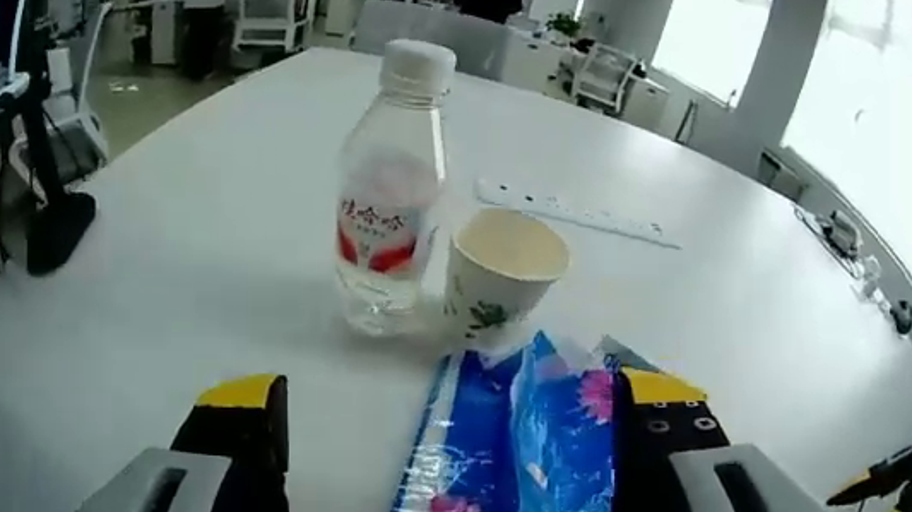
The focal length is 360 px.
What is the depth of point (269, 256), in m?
0.26
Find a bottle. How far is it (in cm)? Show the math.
Pixel: (392, 154)
Edges: (341, 182), (440, 191)
Size in the image = √((440 - 341)² + (191 - 182)²) = 99 px
True size ≈ 4.7 cm
Distance from the camera = focal length · true size / size in the image = 360 · 4.7 / 99 = 17.1 cm
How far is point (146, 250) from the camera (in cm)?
22.0
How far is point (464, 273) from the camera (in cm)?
19.6
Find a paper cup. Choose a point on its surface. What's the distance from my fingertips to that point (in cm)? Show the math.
Where the fingertips would meet: pixel (444, 359), depth ≈ 12.4 cm
Paper cup: pixel (505, 257), depth ≈ 22.8 cm
Forward = object depth - fingertip depth = 22.8 - 12.4 = 10.4 cm
Right of the fingertips ≈ 3.7 cm
Down from the fingertips ≈ -2.6 cm
Distance = √(forward² + right² + down²) = √(10.4² + 3.7² + (-2.6)²) = 11.3 cm
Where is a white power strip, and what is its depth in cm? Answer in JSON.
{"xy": [505, 196], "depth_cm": 41.3}
